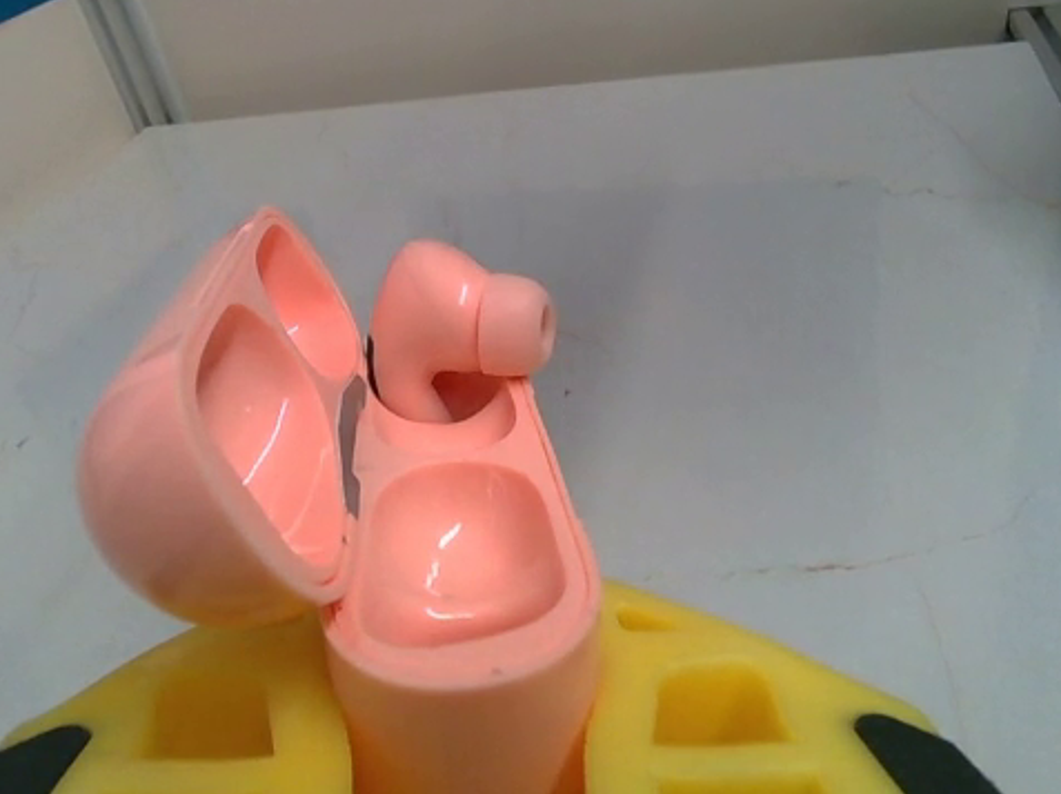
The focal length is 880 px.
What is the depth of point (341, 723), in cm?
6.6
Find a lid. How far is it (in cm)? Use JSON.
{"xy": [214, 461], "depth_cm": 6.2}
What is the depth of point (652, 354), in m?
0.369
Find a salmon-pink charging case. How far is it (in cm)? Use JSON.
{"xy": [454, 594], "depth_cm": 6.9}
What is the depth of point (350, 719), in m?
0.066
